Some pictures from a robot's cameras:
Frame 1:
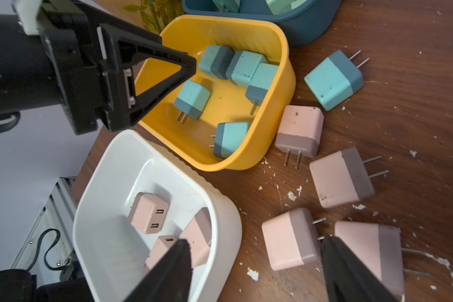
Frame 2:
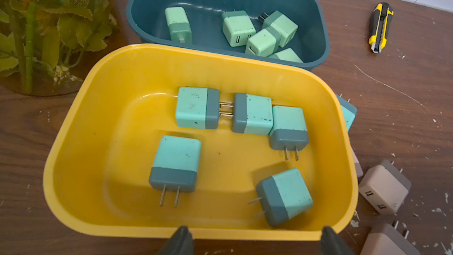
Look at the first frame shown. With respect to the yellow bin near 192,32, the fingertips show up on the right side of the frame.
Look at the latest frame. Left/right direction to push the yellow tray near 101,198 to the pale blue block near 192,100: right.
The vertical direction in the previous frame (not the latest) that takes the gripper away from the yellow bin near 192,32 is down.
